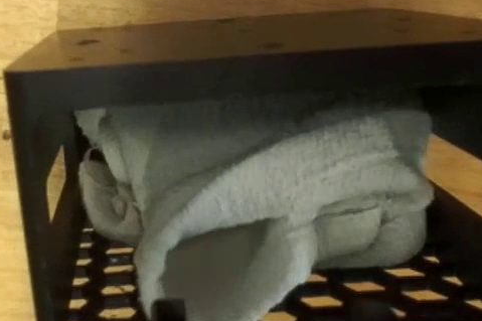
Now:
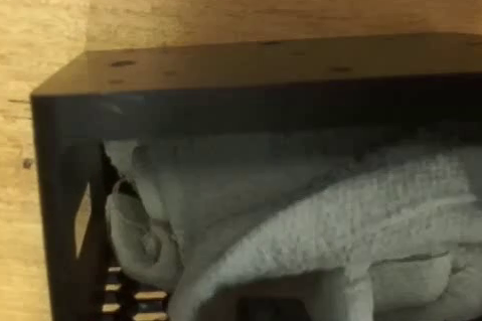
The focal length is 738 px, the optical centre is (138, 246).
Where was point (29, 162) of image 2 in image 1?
[7, 134]
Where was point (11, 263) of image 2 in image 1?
out of view
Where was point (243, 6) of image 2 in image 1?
out of view
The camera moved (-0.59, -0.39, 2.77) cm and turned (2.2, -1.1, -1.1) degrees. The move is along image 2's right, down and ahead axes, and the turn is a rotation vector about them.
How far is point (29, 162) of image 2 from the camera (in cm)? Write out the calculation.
Same point in image 1: (7, 134)
Lens distortion: small
Without the rotation = (7, 134) rotated by (-2.2, 1.1, 1.1) degrees = (24, 161)
Shift in x = 24 - 29 = -5 px, too small to triangulate
Depth by eye ≈ 29.0 cm
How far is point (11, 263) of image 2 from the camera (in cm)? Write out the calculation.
Same point in image 1: out of view, so can't triangulate
Depth by eye ≈ 30.4 cm
